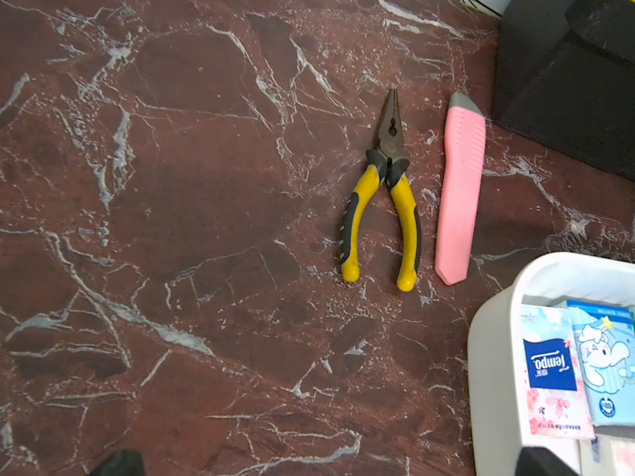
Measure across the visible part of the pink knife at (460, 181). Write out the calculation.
Real size ~ 15.3 cm
Edge pixels: (453, 283), (467, 97)
Apparent size = sqrt((467 - 453)**2 + (283 - 97)**2) = 187 px
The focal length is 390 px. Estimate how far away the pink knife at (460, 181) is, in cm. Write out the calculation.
Distance = focal length * real size / apparent size = 390 * 15.3 / 187 = 31.9 cm
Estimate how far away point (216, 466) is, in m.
0.208
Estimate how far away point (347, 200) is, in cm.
28.6
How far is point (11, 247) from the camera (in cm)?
21.9
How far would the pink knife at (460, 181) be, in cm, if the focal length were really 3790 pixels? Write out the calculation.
Distance = focal length * real size / apparent size = 3790 * 15.3 / 187 = 310.1 cm
